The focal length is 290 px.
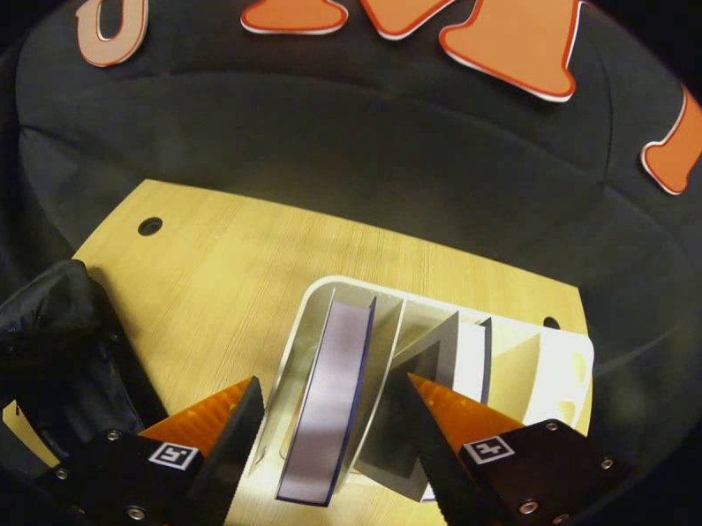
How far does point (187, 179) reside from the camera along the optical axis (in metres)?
0.529

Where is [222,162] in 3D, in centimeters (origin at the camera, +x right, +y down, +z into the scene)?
(-22.5, -20.7, 44.5)

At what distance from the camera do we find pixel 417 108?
0.272 metres

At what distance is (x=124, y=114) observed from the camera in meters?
0.331

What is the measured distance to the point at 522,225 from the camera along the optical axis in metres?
0.394

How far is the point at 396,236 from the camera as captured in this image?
20.99 inches

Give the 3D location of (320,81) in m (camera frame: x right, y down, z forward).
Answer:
(-0.029, -0.238, 0.265)

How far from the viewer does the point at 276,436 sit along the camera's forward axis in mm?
283

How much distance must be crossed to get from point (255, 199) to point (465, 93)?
45.1 cm

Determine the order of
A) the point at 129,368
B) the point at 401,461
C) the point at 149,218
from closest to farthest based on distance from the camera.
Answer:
the point at 401,461, the point at 129,368, the point at 149,218

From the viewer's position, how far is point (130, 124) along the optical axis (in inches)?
14.14

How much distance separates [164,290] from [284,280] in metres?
0.206

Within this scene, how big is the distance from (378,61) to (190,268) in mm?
443

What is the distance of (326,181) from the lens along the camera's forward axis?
1.457ft

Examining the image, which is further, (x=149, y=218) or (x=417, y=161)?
(x=149, y=218)

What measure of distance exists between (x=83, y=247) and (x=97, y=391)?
0.397 m

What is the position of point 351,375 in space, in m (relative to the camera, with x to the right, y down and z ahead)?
(0.001, 0.073, 0.152)

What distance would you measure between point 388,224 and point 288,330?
0.279 m

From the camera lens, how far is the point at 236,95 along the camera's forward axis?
299mm

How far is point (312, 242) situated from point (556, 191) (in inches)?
16.10

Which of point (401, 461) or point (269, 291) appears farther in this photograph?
point (269, 291)

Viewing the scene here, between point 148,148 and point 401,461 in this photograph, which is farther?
point 148,148

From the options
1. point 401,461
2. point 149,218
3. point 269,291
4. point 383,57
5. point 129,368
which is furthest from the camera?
point 149,218
